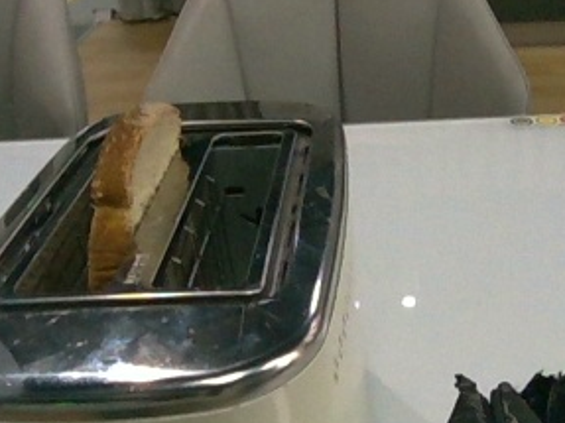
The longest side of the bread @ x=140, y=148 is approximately 0.083 meters.
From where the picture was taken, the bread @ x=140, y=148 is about 0.330 meters away.
